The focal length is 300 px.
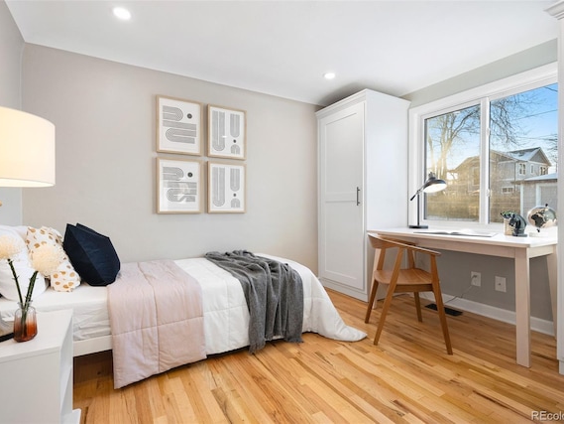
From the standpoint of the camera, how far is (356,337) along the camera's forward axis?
2.25m

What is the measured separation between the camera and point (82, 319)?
5.33 feet

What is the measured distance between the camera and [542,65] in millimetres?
2390

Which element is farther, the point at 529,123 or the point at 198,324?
the point at 529,123

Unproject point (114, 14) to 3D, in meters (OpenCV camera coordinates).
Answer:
(-1.18, -1.39, 2.07)

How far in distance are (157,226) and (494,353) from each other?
114 inches

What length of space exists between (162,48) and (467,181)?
10.2ft

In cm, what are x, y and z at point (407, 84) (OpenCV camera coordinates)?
(137, -138, 324)

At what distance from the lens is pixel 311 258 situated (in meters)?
3.78

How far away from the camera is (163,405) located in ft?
4.99

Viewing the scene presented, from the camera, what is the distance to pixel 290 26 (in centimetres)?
222

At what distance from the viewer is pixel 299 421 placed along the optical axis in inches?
55.6

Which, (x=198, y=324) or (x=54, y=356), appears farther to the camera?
(x=198, y=324)

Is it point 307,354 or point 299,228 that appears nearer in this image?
point 307,354

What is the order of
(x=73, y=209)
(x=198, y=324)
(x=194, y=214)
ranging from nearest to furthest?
(x=198, y=324), (x=73, y=209), (x=194, y=214)

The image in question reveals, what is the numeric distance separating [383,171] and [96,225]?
2.87m

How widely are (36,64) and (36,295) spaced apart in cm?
190

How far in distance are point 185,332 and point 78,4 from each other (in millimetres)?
2279

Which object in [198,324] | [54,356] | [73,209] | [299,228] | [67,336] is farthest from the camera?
[299,228]

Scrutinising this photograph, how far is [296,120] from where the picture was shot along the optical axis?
12.0 ft

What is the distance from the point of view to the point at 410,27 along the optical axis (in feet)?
7.31

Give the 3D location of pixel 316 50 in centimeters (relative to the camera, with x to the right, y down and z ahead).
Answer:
(30, -139, 254)

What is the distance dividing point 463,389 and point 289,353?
40.8 inches
